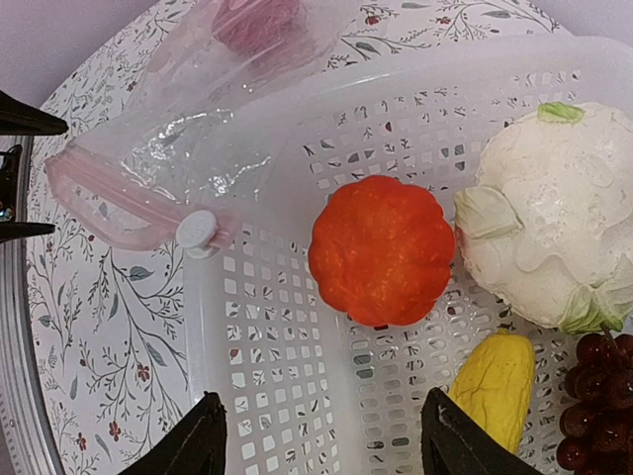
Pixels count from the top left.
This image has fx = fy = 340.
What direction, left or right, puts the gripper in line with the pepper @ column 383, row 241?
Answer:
Right, I think.
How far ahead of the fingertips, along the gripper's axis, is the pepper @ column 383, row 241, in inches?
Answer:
Around 2.9 in forward.
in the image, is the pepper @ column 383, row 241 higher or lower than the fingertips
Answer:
In the image, the pepper @ column 383, row 241 appears higher than the fingertips.
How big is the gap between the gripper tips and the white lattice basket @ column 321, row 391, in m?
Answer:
Estimated at 0.101 m.
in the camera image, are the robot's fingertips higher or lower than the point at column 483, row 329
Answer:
The robot's fingertips are lower in the camera image.
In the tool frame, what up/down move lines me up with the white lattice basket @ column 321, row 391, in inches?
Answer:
Move 3.0 in down.
